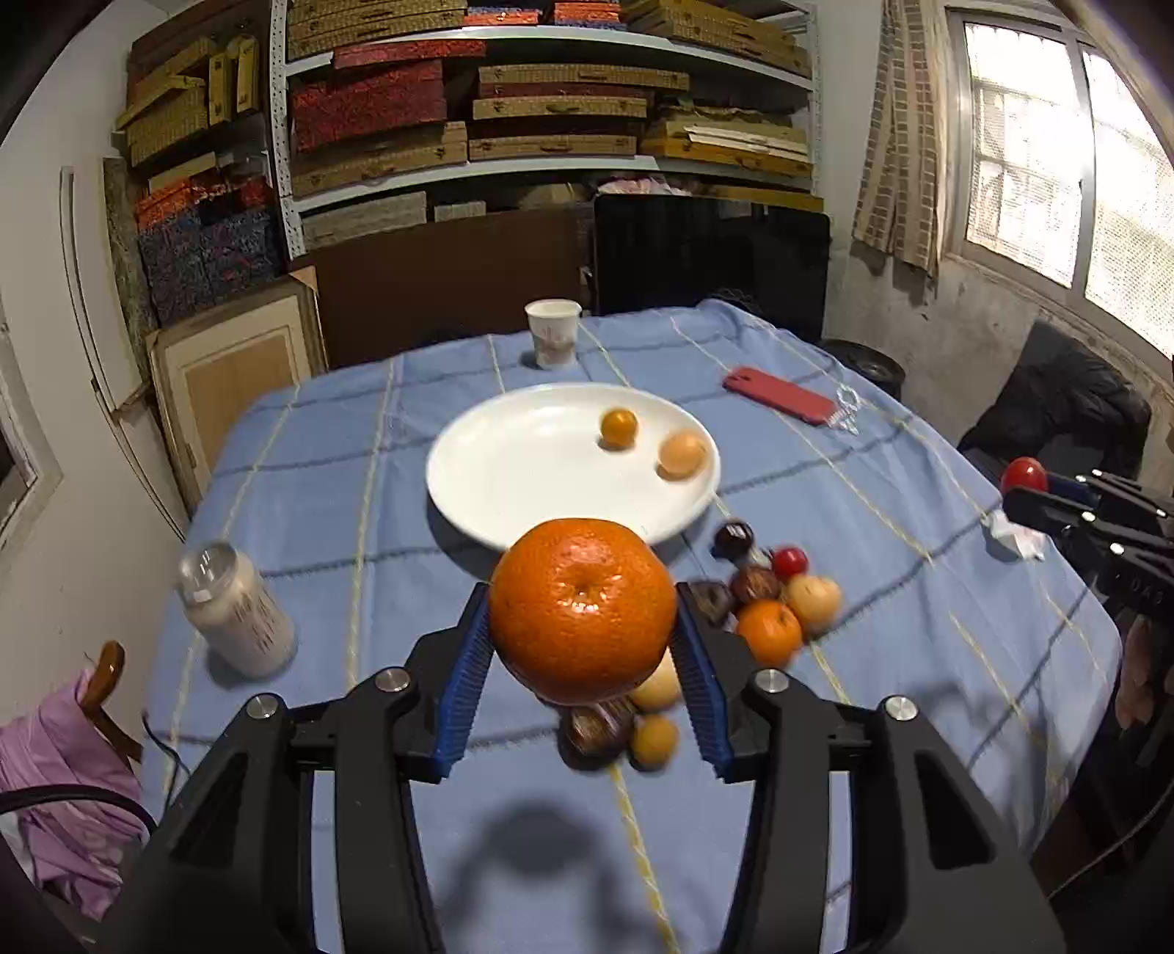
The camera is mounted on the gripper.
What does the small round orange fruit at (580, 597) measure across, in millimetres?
approx. 43 millimetres
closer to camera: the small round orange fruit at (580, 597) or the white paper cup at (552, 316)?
the small round orange fruit
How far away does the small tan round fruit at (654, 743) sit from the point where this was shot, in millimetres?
approx. 213 millimetres
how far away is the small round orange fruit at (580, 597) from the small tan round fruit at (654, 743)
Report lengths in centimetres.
approx. 17.1 centimetres
